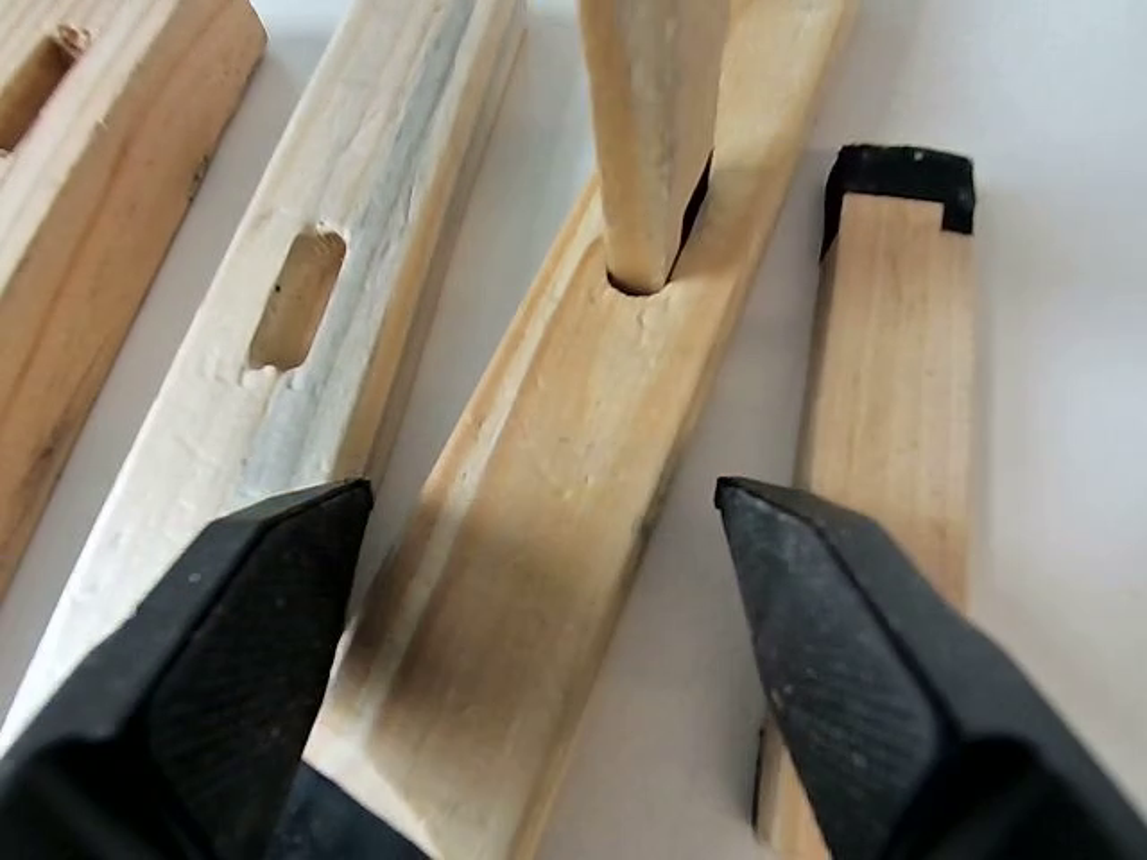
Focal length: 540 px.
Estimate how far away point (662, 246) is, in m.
0.097
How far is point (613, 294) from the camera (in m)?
0.107
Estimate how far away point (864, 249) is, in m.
0.113
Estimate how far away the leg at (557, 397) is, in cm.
10.3
